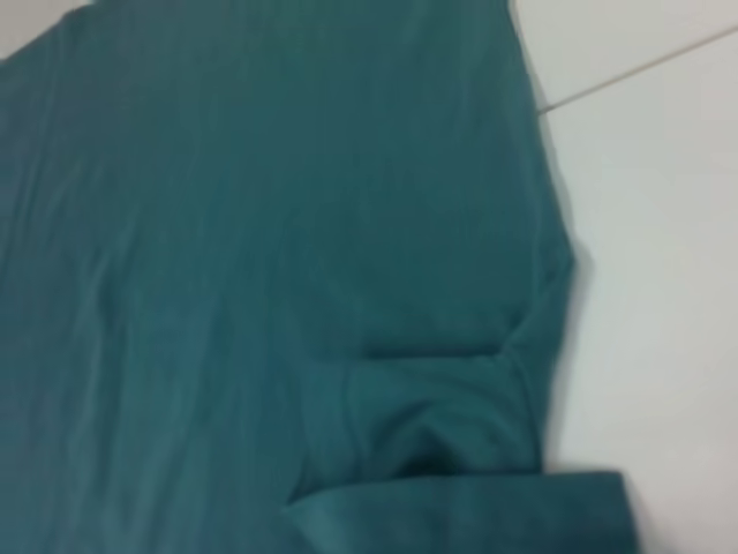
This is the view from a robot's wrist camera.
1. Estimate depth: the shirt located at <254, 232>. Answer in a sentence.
The camera is separated from the shirt located at <254, 232> by 35.1 cm.
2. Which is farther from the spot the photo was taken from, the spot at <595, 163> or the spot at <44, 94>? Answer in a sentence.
Between the spot at <44, 94> and the spot at <595, 163>, the one that lies farther from the camera is the spot at <44, 94>.
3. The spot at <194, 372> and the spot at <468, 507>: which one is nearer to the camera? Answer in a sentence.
Looking at the spot at <194, 372> and the spot at <468, 507>, what sits nearer the lens is the spot at <468, 507>.
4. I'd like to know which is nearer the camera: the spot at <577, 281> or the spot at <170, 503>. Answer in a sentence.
Of the spot at <577, 281> and the spot at <170, 503>, the one in front from the camera's view is the spot at <577, 281>.
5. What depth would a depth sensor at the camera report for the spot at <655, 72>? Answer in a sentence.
The distance from the camera to the spot at <655, 72> is 28.0 cm.
